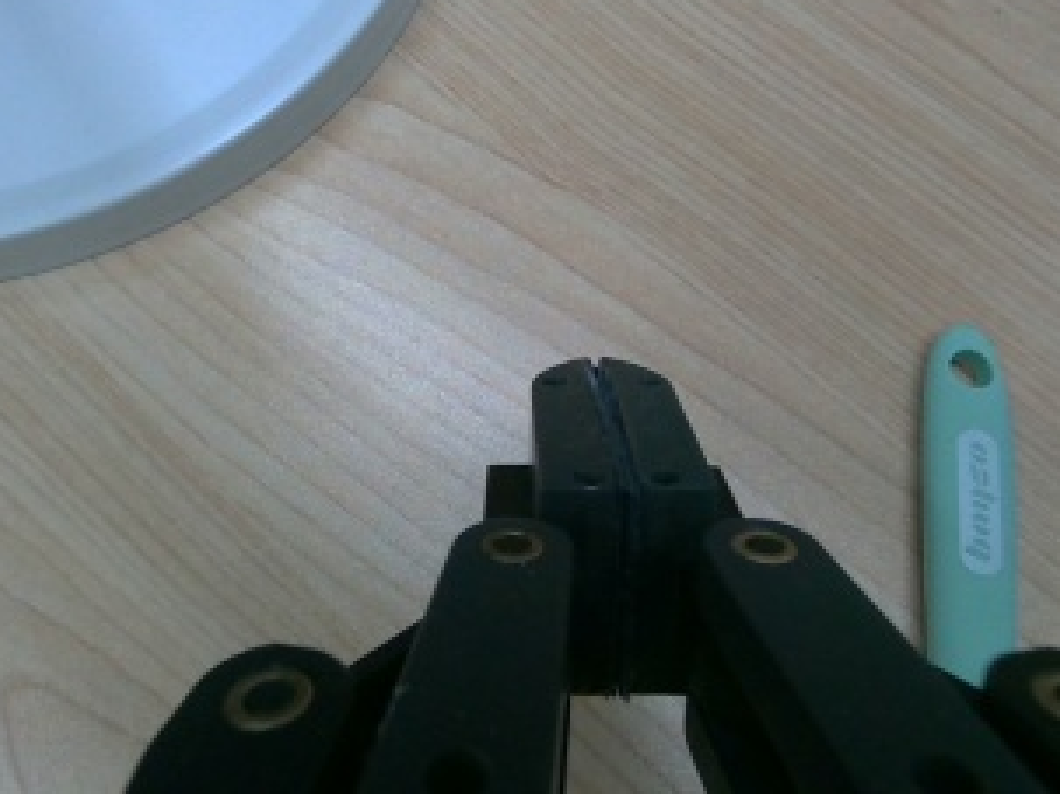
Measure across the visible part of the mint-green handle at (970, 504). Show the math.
True size ~ 1.6 cm
Endpoints: (922, 506), (1017, 503)
Size in the image = sqrt((1017 - 922)**2 + (506 - 503)**2) = 95 px
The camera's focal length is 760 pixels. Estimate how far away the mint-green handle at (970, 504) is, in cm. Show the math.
Depth = focal length * true size / size in the image = 760 * 1.6 / 95 = 12.8 cm
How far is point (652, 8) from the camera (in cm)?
17.1
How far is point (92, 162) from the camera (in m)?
0.146
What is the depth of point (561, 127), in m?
0.160
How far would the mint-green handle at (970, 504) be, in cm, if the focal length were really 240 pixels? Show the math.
Depth = focal length * true size / size in the image = 240 * 1.6 / 95 = 4.0 cm
